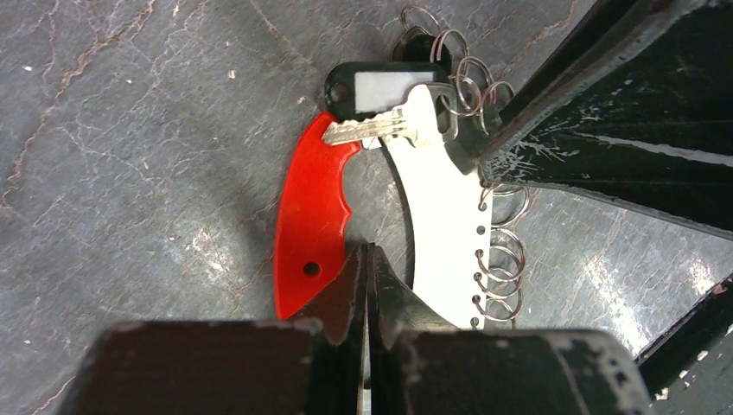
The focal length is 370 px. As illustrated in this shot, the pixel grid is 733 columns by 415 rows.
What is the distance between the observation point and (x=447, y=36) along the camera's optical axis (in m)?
0.153

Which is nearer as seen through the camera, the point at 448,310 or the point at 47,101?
the point at 47,101

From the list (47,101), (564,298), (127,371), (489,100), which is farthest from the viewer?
(564,298)

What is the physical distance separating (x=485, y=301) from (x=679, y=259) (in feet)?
0.378

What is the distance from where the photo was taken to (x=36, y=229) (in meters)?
0.125

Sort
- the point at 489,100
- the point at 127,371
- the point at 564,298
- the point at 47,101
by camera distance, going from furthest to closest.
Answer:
the point at 564,298, the point at 489,100, the point at 47,101, the point at 127,371

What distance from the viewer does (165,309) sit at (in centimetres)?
13.7

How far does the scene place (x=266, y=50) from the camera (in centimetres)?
13.7

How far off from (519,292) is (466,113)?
0.085 meters

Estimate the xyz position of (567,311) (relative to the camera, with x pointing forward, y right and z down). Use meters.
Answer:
(0.179, 0.094, 0.050)

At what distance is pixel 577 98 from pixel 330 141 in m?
0.082

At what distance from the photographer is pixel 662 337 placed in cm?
19.6

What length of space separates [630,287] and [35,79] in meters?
0.263

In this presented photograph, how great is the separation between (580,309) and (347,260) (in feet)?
0.414

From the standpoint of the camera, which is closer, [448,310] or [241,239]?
[241,239]

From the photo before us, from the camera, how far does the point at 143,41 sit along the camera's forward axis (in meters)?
0.128

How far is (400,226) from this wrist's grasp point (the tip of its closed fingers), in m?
0.018

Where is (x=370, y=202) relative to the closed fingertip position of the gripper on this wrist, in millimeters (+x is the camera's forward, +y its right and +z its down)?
(2, 1, -21)

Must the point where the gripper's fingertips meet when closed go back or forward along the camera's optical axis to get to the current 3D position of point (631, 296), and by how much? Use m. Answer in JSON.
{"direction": "forward", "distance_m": 0.039}

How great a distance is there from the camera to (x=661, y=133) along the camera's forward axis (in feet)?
0.302

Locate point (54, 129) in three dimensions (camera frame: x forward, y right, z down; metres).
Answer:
(0.124, -0.107, -0.027)

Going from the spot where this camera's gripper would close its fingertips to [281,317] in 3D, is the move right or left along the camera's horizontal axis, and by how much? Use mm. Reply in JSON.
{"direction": "left", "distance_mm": 34}

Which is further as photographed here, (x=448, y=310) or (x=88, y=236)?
(x=448, y=310)

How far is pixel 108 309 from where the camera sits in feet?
0.435

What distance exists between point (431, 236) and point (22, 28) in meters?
0.159

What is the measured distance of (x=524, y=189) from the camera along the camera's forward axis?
168 millimetres

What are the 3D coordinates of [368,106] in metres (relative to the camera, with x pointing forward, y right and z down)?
(0.139, -0.001, -0.038)
